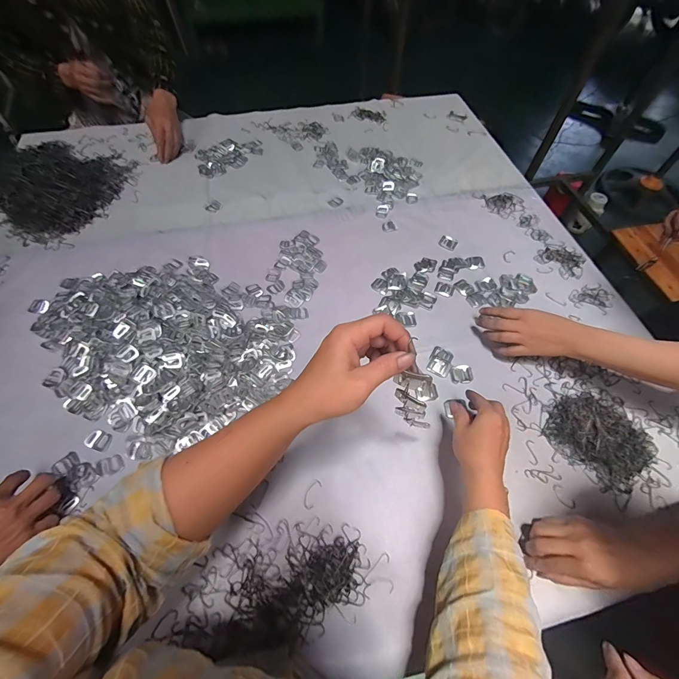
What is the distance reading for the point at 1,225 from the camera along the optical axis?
72.2 cm

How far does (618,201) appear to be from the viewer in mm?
2041

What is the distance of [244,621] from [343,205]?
2.457 feet

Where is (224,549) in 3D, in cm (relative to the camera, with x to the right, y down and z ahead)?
(-14.6, 26.6, 44.7)

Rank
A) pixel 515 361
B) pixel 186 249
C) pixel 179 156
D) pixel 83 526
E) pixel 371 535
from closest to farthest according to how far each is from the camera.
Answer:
1. pixel 83 526
2. pixel 371 535
3. pixel 515 361
4. pixel 186 249
5. pixel 179 156

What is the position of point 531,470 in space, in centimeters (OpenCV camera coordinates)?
(27.7, 19.0, 50.9)

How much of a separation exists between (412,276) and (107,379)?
551mm

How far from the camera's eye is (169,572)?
299mm

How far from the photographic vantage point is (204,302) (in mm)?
622

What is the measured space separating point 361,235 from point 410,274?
14.3 centimetres

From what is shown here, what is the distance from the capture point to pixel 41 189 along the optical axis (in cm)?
69.6

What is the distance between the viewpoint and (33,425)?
1.689 ft

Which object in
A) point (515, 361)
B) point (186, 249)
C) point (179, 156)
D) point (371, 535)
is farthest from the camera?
point (179, 156)

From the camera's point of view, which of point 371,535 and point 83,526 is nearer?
point 83,526

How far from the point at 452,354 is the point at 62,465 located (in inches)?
24.09

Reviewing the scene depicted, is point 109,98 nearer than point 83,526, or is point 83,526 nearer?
point 83,526

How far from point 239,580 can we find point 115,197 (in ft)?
2.64

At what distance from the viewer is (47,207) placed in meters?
0.71

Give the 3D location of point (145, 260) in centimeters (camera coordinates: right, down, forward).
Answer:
(-37.9, -15.4, 68.9)

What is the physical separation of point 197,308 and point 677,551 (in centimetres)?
72.1

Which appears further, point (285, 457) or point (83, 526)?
point (285, 457)

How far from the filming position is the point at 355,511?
47.7 cm

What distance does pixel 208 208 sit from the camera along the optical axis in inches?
30.47
